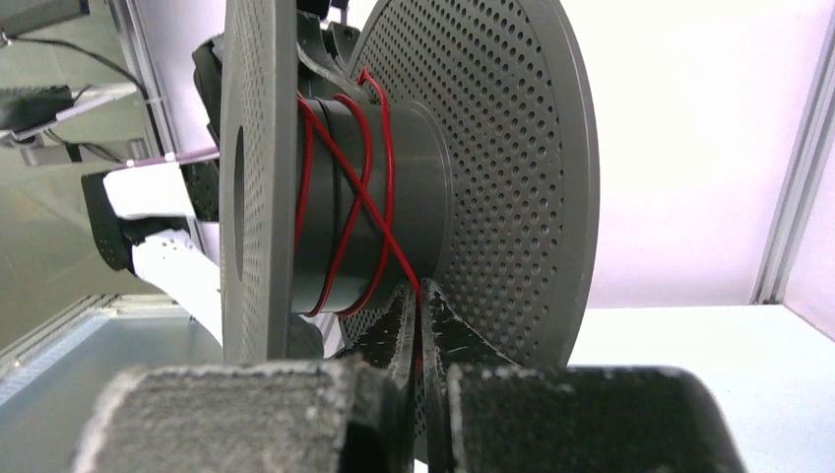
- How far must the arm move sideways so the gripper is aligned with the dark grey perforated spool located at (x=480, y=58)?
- Measured sideways from the fingers, the position of the dark grey perforated spool located at (x=480, y=58) is 20 mm to the right.
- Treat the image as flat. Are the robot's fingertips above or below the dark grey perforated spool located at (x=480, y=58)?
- In the image, the robot's fingertips are below the dark grey perforated spool located at (x=480, y=58).
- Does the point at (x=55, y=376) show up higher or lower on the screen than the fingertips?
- In the photo, the point at (x=55, y=376) appears lower than the fingertips.
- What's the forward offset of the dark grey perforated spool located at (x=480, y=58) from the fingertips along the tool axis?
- To be level with the dark grey perforated spool located at (x=480, y=58), the gripper must still advance 52 mm.
